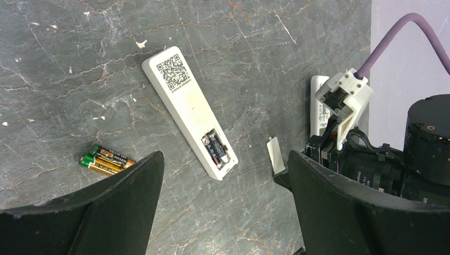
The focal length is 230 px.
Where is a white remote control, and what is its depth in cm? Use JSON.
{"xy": [166, 68], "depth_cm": 20.8}
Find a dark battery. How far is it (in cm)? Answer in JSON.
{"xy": [211, 135], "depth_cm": 24.9}
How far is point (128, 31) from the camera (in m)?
0.20
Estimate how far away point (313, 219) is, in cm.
10.6
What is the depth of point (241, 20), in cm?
29.0
